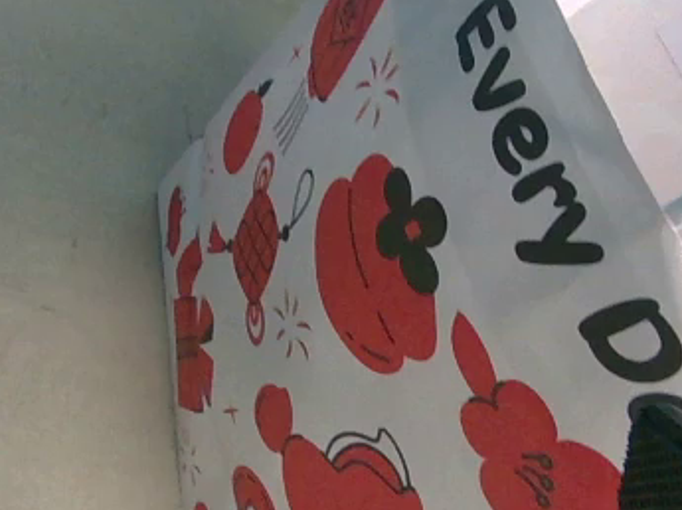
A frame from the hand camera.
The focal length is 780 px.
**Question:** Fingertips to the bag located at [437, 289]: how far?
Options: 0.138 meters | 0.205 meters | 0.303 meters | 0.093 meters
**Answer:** 0.093 meters

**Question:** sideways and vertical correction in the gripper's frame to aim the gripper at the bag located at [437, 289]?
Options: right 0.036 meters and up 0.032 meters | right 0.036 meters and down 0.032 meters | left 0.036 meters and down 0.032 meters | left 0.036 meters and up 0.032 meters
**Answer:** right 0.036 meters and down 0.032 meters

